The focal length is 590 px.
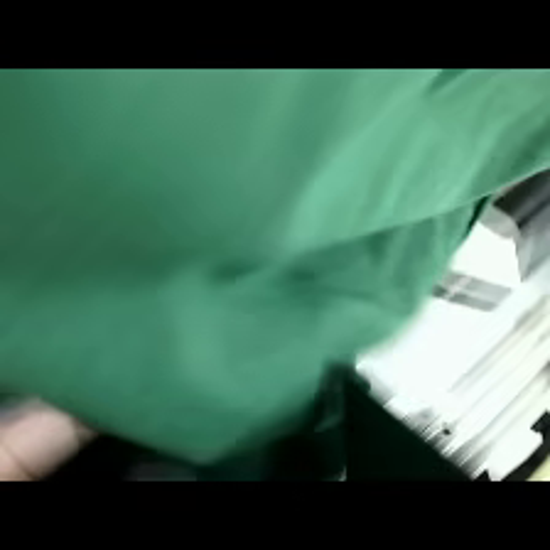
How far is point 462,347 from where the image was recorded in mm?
404

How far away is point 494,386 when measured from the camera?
0.49 meters

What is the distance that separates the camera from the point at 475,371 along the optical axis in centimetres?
44.5

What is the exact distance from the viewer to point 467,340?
1.324ft

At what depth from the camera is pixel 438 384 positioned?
0.41 meters

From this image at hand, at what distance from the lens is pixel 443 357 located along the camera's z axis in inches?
15.41

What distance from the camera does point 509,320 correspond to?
438mm

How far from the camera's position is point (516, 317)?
0.44m
